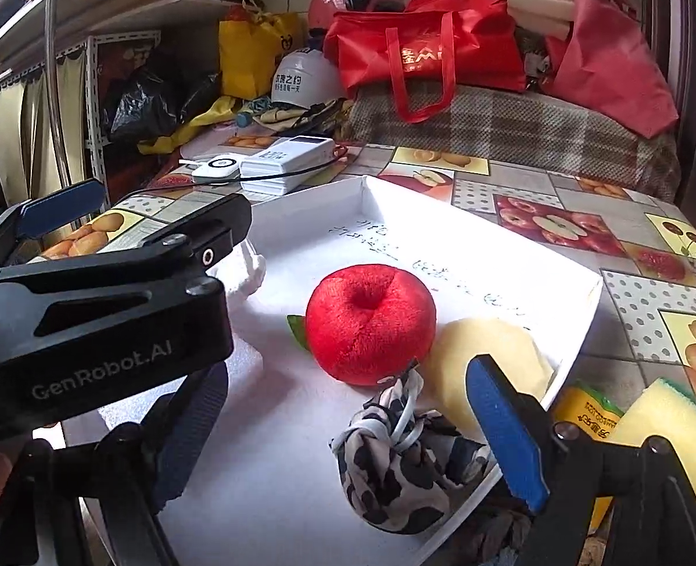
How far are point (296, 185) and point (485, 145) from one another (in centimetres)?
43.1

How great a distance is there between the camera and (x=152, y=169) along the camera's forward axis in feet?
3.47

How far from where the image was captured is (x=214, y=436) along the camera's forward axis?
0.517 feet

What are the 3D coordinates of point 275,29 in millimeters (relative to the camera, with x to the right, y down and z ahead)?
(-192, -665, 759)

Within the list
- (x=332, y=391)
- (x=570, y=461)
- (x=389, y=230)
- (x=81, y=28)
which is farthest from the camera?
(x=81, y=28)

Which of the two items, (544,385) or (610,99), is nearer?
(544,385)

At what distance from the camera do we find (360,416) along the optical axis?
132 millimetres

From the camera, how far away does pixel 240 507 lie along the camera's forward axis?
0.13 metres

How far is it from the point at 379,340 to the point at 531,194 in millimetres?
402

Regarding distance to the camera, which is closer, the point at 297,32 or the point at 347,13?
the point at 347,13

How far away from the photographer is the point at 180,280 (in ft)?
0.26

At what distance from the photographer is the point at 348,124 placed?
721mm

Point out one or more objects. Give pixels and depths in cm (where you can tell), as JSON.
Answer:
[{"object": "white foam box", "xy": [577, 315]}, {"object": "pale yellow plush ball", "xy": [460, 355]}, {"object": "yellow packet", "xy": [583, 420]}, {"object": "black-and-white patterned cloth", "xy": [403, 466], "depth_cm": 11.6}, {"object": "yellow sponge", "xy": [670, 432]}, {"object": "red plush apple", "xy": [371, 324], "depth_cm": 16.4}]

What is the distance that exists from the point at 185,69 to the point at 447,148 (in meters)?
0.90

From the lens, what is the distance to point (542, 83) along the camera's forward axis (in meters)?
0.64

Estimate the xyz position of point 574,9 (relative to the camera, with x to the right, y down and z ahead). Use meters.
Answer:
(0.449, -0.524, 0.437)

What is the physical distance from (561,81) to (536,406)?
75.7 centimetres

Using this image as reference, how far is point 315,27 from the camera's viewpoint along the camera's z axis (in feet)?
2.36
